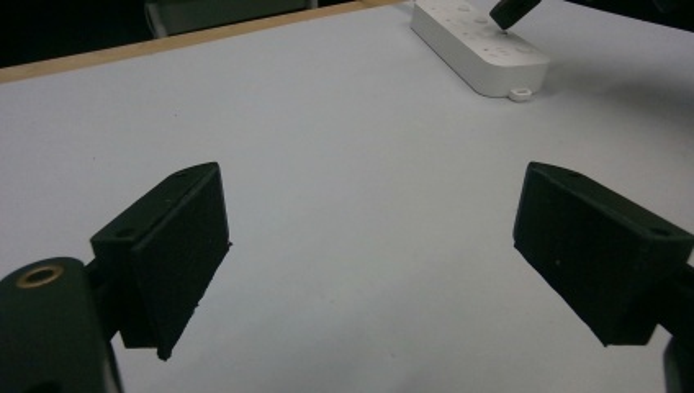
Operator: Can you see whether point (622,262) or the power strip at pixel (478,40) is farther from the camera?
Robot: The power strip at pixel (478,40)
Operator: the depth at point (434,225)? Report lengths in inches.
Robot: 9in
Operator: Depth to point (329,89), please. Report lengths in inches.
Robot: 14in
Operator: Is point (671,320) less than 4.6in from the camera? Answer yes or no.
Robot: Yes
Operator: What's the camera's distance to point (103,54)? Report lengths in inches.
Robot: 16in
